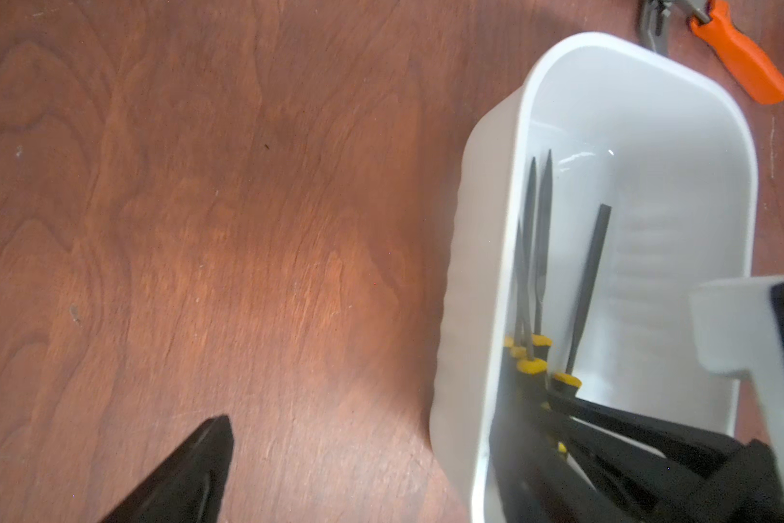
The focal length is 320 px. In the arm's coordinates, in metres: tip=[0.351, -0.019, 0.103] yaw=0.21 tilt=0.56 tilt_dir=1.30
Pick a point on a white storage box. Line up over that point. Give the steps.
White storage box: pixel (644, 131)
Spot straight below the gripper: (321, 335)
Offset right in the image ≈ 0.217 m
Offset up in the image ≈ 0.119 m
Image right, in the arm's axes = (cos(yaw), sin(yaw)) = (cos(0.21), sin(0.21)) = (0.978, 0.208)
Image up, in the arm's axes = (-sin(yaw), cos(yaw)) = (-0.208, 0.978)
Move = offset right · image right + offset up · image up = 0.217 · (0.978, 0.208) + 0.119 · (-0.208, 0.978) = (0.187, 0.162) m
Goal = tip + move = (0.351, -0.019) + (0.187, 0.162) = (0.538, 0.143) m
Distance to move = √(0.187² + 0.162²) = 0.247 m
Already lined up (within 0.02 m)? 0.247 ≥ 0.02, so no
